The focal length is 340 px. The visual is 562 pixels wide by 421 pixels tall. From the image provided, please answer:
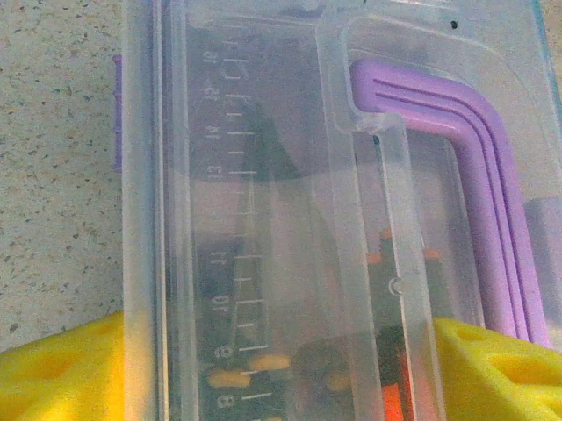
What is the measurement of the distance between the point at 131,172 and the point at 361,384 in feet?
0.25

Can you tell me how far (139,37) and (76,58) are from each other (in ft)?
0.45

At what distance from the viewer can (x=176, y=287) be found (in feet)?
0.25

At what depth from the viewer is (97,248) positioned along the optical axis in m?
0.18

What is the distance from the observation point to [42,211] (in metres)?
0.17

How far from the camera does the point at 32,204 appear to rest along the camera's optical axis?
169 mm

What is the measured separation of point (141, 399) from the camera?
0.229ft

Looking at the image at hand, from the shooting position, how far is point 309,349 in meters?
0.09

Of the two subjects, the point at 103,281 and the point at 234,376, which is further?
the point at 103,281

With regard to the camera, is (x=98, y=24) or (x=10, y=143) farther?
(x=98, y=24)

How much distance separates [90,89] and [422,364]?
8.14 inches

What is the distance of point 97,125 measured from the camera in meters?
0.19

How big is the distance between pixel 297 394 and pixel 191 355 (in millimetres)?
30

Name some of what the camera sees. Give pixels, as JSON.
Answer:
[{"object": "clear lid", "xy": [263, 176]}]

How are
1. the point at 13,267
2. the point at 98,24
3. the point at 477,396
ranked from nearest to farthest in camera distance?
1. the point at 477,396
2. the point at 13,267
3. the point at 98,24

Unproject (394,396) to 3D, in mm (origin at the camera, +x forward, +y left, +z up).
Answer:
(84, -28, -46)

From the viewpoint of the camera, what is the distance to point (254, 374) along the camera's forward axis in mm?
84

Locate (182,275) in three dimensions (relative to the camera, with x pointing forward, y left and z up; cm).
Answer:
(7.9, 2.3, -1.5)
